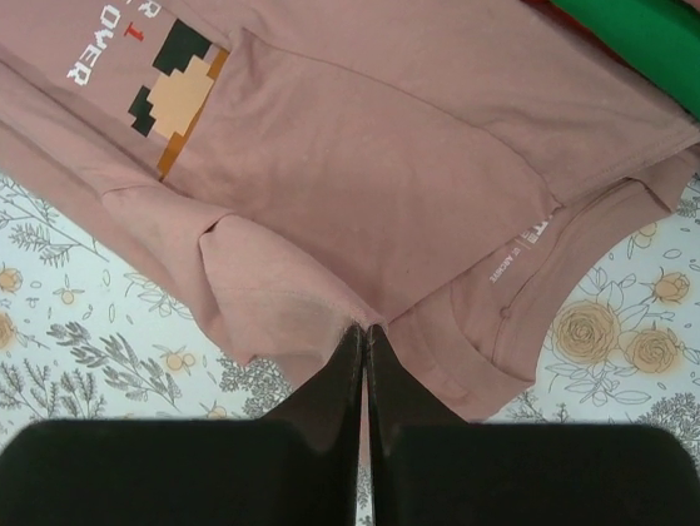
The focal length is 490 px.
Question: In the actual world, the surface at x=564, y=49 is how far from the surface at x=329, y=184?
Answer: 5.9 inches

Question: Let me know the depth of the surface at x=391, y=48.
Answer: 11.8 inches

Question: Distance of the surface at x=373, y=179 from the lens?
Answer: 12.1 inches

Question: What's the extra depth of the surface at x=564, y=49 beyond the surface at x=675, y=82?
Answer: 1.4 inches

